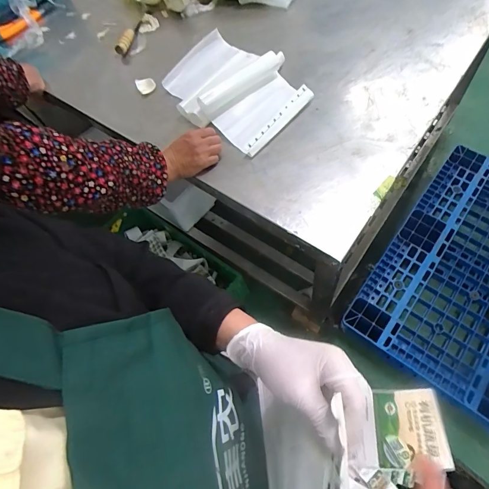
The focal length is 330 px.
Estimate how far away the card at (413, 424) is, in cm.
26.9
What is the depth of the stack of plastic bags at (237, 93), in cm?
75.2
